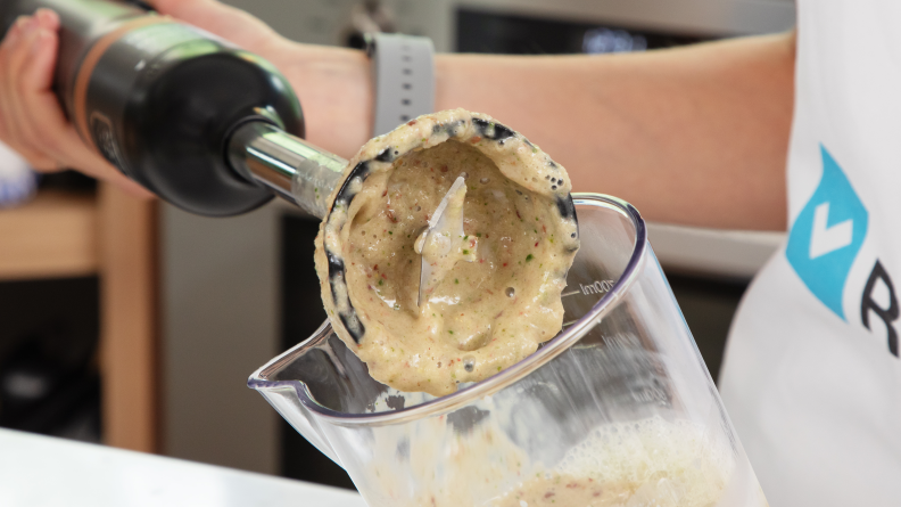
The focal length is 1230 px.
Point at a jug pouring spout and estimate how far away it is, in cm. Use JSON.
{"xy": [294, 395], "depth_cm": 31.9}
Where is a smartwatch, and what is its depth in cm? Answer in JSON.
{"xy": [401, 79], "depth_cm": 50.0}
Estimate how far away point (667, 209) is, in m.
0.549
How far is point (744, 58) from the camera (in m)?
0.531
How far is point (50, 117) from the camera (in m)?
0.470
